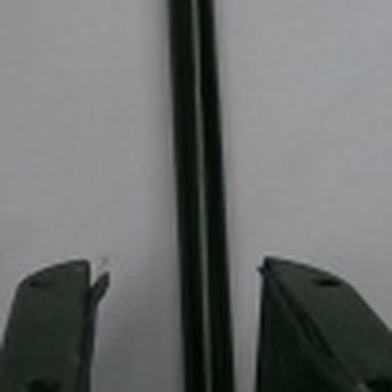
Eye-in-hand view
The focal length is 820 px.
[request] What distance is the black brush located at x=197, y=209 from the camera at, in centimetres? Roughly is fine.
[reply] 12 centimetres.
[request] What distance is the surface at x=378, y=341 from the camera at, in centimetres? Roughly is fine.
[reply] 8 centimetres.
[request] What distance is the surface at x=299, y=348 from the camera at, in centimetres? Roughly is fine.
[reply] 8 centimetres.
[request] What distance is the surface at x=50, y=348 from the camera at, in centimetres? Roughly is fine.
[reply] 8 centimetres.
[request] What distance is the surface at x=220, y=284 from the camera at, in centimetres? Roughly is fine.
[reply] 12 centimetres.
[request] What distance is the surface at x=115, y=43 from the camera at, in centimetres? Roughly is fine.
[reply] 13 centimetres.
